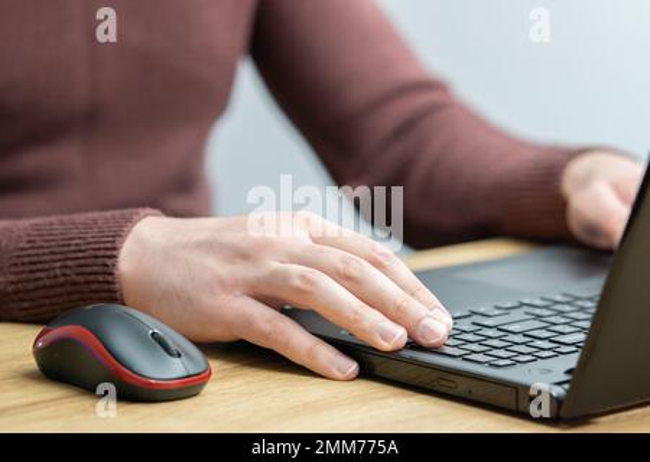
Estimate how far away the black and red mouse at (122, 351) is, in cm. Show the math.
Endpoints: (40, 330), (211, 375)
Actual size: about 7.9 cm
Size in pixels = sqrt((211 - 40)^2 + (375 - 330)^2) = 177 px
Focal length: about 1980 px
Distance from the camera = focal length * actual size / size in pixels = 1980 * 7.9 / 177 = 88.4 cm
